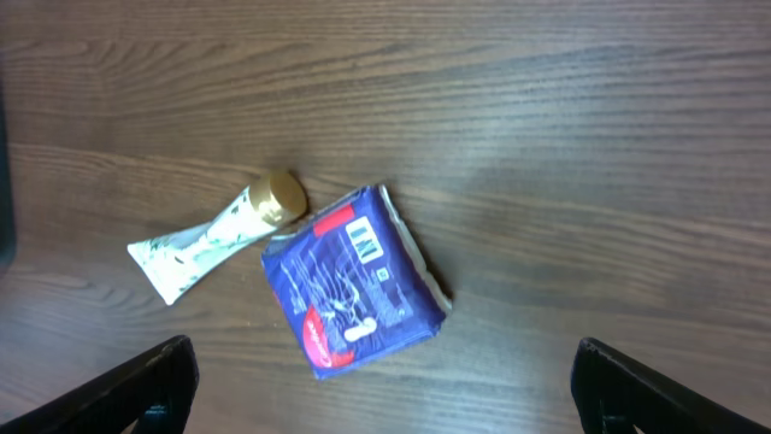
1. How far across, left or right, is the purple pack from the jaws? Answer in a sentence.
It's 16 millimetres left.
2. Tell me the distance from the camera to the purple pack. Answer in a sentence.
That's 310 millimetres.
